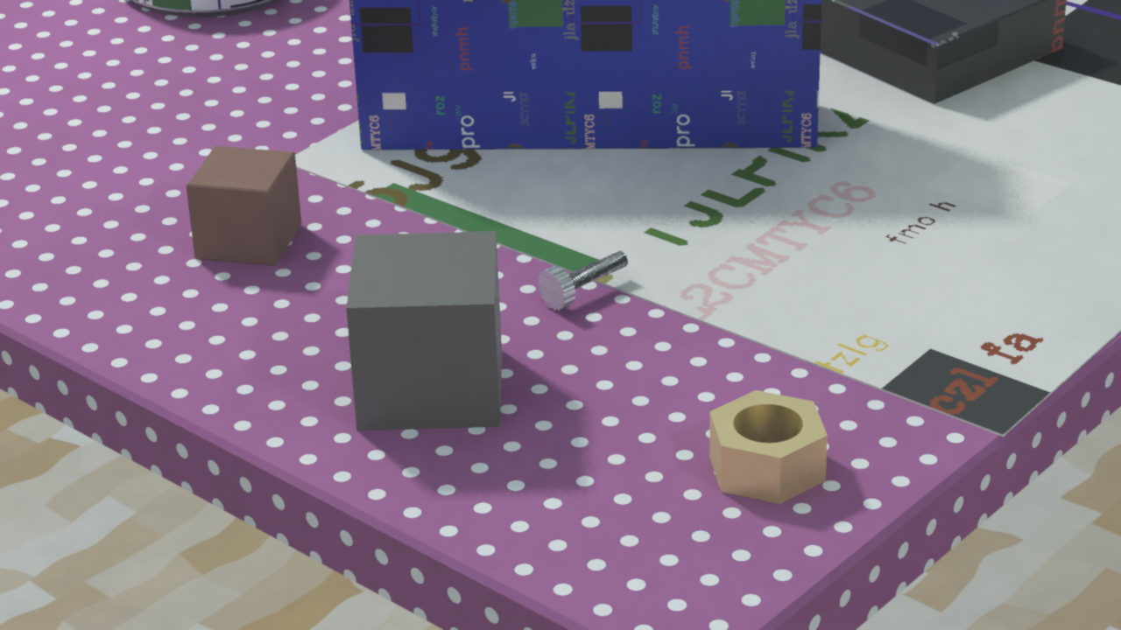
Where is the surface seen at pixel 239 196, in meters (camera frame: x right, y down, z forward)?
(-0.111, -0.041, 0.858)

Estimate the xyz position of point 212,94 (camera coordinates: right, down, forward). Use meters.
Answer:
(-0.138, -0.088, 0.988)

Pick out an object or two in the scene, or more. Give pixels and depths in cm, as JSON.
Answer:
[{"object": "nut", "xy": [767, 446], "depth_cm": 73.7}]

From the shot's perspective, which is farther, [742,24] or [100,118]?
[100,118]

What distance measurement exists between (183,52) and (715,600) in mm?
420

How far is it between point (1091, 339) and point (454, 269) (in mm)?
211

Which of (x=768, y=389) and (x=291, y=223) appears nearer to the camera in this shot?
(x=768, y=389)

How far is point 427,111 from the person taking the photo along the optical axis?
0.93m

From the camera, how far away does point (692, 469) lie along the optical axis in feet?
2.49

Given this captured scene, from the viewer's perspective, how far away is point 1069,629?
79.07 inches

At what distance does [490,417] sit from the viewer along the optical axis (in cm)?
77.9

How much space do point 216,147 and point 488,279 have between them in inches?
6.25

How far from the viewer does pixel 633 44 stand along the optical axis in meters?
0.91

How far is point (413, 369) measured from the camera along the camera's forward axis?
76.9cm

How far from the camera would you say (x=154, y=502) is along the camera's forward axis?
7.197ft

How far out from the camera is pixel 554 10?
0.91 metres

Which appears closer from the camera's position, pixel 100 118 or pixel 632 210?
pixel 632 210

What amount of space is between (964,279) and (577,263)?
0.13m
